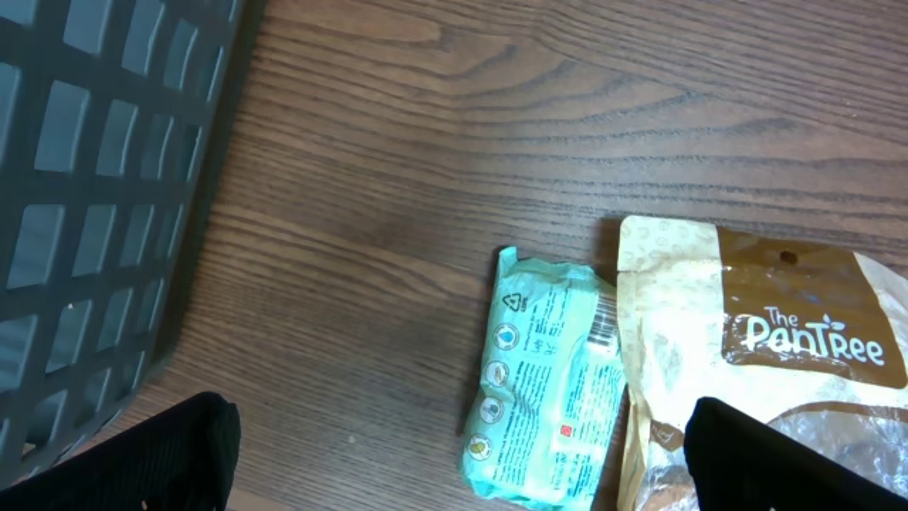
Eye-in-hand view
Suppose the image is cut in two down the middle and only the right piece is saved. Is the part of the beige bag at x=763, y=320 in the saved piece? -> yes
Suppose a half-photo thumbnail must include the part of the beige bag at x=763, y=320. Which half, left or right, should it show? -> right
